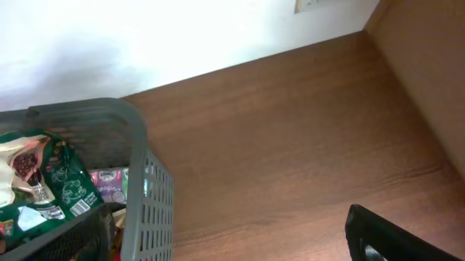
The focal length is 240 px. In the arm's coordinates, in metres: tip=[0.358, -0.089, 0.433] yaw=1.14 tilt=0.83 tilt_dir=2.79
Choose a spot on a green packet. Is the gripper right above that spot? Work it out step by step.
Green packet: at (49, 193)
Going straight down, the gripper lands at: (248, 226)
Gap right in the image ≈ -0.310 m
Gap up in the image ≈ 0.042 m
Image right, in the arm's axes = (cos(yaw), sin(yaw)) = (cos(1.14), sin(1.14)) = (0.418, 0.909)
Image up, in the arm's axes = (-sin(yaw), cos(yaw)) = (-0.909, 0.418)
Move = gap right × image right + gap up × image up = -0.310 × (0.418, 0.909) + 0.042 × (-0.909, 0.418) = (-0.168, -0.264) m
Goal = tip + move = (0.358, -0.089) + (-0.168, -0.264) = (0.190, -0.353) m
Length of the move = √((-0.168)² + (-0.264)²) = 0.313 m
Lined up (within 0.02 m)? 0.313 ≥ 0.02, so no
